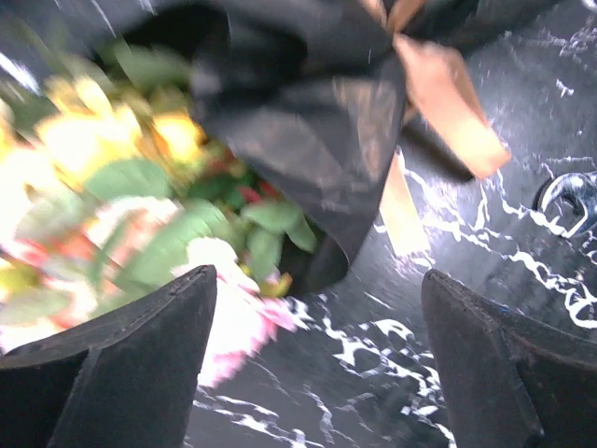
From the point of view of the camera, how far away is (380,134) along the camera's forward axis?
8.51 inches

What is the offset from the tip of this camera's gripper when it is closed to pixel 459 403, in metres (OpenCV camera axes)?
(0.036, 0.029, -0.045)

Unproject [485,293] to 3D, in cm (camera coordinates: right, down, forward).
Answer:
(14.4, 5.3, 30.0)

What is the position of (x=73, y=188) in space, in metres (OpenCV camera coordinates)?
(-0.122, -0.019, 0.226)

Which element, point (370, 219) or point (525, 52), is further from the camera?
point (525, 52)

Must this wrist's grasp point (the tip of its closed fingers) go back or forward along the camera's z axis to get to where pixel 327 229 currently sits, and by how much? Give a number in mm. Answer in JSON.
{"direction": "forward", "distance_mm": 62}

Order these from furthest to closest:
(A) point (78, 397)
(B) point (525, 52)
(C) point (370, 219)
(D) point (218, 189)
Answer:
(B) point (525, 52)
(D) point (218, 189)
(C) point (370, 219)
(A) point (78, 397)

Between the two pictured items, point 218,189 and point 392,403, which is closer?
point 218,189

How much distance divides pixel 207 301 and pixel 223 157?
12.6 cm

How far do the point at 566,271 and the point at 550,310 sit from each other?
0.108 ft

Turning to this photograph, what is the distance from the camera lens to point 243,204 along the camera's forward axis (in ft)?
0.814

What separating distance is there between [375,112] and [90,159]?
0.513 ft

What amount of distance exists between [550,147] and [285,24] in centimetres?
23.0

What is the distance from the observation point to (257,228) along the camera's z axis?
0.248 m

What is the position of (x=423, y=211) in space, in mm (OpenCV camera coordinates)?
(95, -10, 299)

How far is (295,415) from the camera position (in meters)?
0.304

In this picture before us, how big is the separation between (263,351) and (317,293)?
0.059 meters

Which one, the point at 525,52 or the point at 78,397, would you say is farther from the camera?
the point at 525,52

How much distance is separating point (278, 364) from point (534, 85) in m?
0.289

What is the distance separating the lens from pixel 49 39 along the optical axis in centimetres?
30.1

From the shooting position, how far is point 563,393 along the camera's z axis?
0.190ft

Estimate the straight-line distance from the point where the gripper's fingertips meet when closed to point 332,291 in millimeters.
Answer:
156

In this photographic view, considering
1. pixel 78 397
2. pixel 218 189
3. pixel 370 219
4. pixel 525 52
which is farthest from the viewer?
pixel 525 52

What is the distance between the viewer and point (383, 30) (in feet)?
0.730

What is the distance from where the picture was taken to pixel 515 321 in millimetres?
92

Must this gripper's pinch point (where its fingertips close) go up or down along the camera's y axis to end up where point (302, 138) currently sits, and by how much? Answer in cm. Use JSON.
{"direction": "up", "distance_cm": 6.3}

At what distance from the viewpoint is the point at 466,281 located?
300 millimetres
